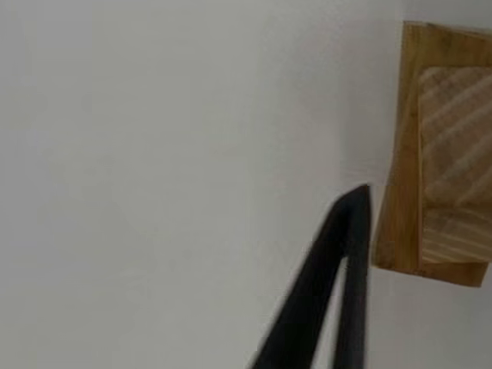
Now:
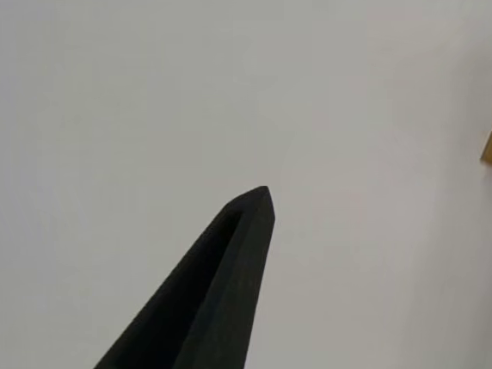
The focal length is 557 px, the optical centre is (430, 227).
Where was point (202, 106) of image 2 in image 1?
out of view
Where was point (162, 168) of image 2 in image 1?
out of view
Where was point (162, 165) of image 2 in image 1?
out of view
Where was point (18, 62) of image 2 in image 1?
out of view
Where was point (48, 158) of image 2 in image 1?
out of view
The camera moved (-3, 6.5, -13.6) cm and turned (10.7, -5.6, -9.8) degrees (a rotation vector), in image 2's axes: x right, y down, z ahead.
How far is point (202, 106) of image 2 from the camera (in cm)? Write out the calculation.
In image 1: out of view, so can't triangulate
Estimated depth ≈ 32.6 cm
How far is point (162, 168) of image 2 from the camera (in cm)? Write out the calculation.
In image 1: out of view, so can't triangulate
Estimated depth ≈ 33.6 cm
